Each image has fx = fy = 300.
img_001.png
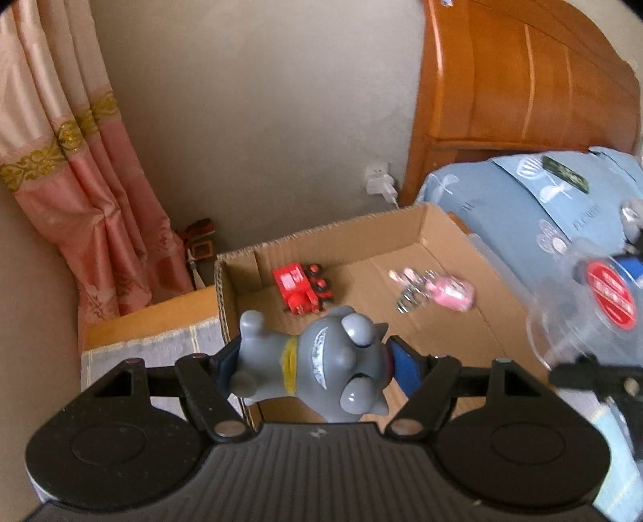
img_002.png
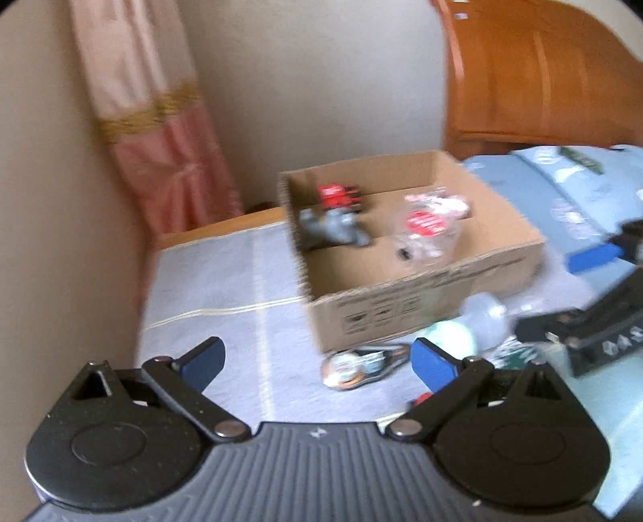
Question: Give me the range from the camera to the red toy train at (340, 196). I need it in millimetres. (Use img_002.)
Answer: about 397 millimeters

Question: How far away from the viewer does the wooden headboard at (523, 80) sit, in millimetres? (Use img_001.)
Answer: about 573 millimeters

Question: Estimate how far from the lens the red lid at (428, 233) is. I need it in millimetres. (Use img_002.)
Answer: about 298 millimeters

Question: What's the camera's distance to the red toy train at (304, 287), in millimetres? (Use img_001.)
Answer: about 287 millimeters

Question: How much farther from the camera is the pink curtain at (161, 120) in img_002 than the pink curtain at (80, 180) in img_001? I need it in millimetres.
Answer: 137 millimeters

